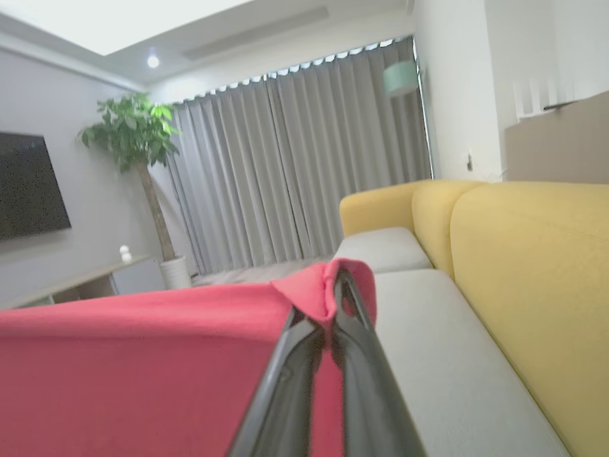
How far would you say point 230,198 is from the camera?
12.279ft

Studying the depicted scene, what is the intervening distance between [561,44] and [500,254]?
1136mm

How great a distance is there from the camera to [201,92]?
3.595m

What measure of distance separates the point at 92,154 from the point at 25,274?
120.3 centimetres

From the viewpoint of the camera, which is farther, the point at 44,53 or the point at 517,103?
the point at 44,53

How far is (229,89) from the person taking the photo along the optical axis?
3.561 metres

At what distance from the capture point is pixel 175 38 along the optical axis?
9.658ft

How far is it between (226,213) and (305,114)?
4.700 ft

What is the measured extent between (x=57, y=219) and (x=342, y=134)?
8.506 ft

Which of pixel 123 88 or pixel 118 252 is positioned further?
pixel 123 88

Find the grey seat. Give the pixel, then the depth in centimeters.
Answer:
(446, 355), 66.6 centimeters

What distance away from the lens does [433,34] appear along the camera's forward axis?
2306 mm

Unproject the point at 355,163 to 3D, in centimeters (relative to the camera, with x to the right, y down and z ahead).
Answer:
(54.9, -69.2, 337.6)

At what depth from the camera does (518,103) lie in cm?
126.6

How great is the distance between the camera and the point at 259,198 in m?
3.665

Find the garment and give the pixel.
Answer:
(110,368)

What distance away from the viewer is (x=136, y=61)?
3198 mm

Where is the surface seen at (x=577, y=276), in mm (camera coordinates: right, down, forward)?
(402, 69, 422)
